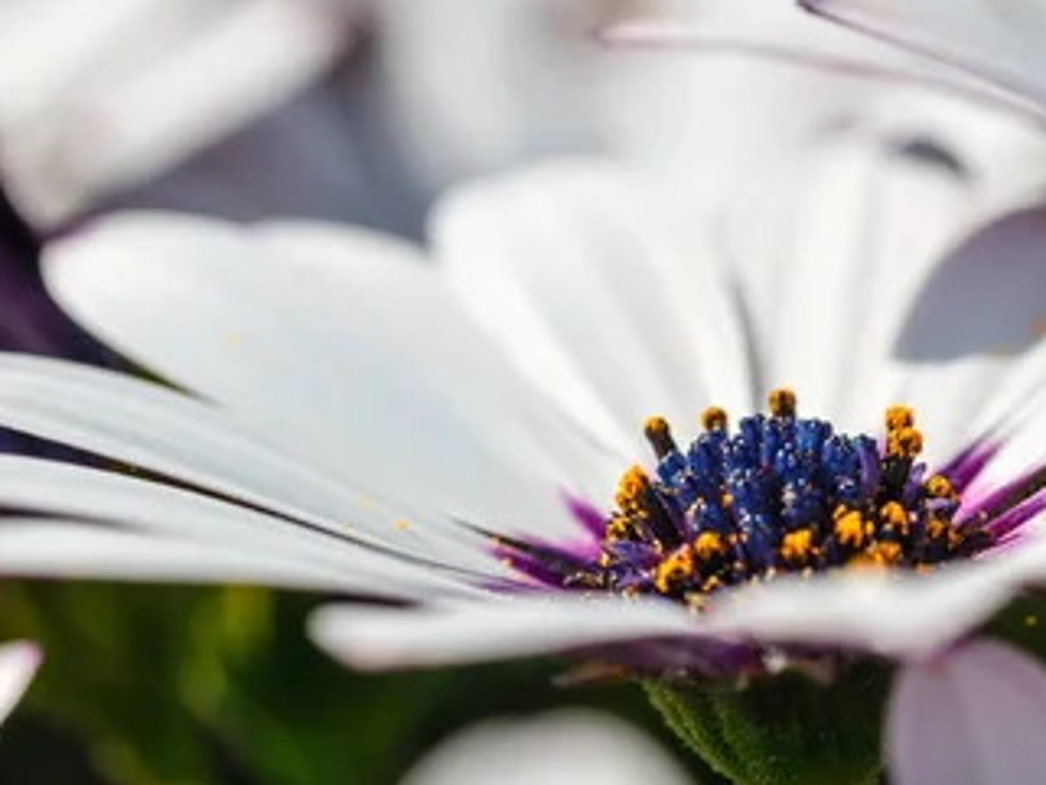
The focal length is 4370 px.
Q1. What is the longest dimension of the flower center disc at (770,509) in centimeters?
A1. 1.8 centimeters

